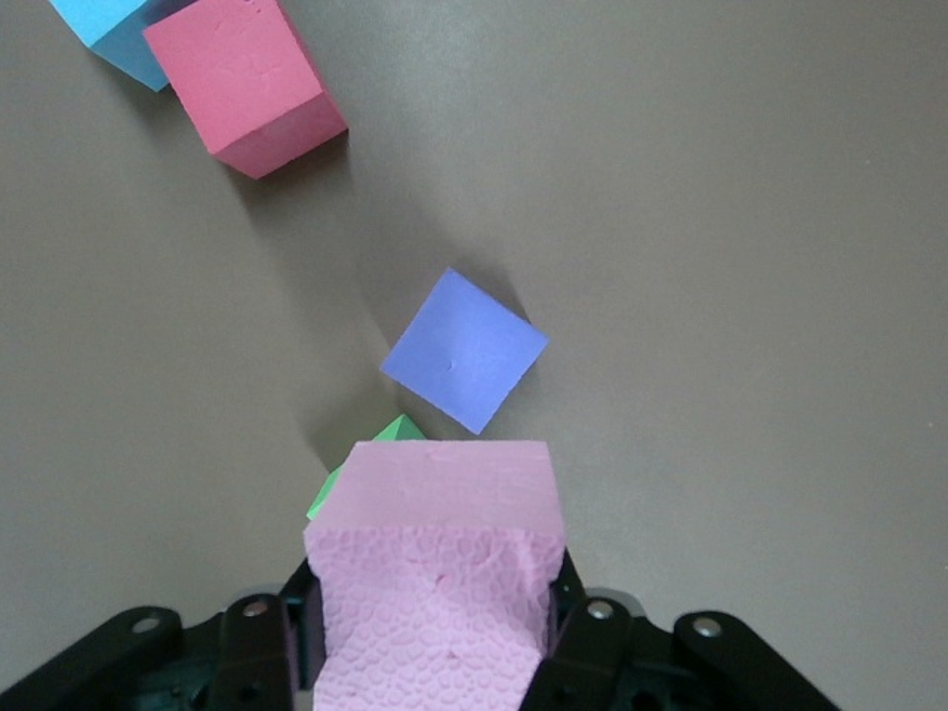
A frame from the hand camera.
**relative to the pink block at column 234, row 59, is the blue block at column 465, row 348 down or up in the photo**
down

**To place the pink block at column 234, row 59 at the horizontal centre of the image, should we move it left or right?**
right

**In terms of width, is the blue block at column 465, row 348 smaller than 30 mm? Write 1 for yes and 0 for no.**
0

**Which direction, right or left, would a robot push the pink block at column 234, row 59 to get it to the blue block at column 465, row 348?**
right

